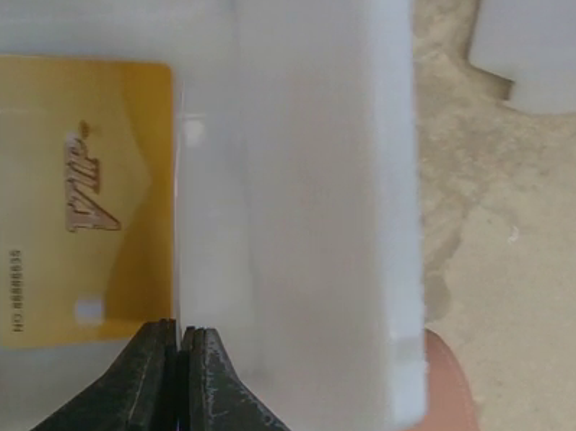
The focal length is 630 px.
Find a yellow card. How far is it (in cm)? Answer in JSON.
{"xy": [80, 111], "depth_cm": 18.2}
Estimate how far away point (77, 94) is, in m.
0.181
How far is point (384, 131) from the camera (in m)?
0.131
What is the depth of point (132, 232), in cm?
19.2
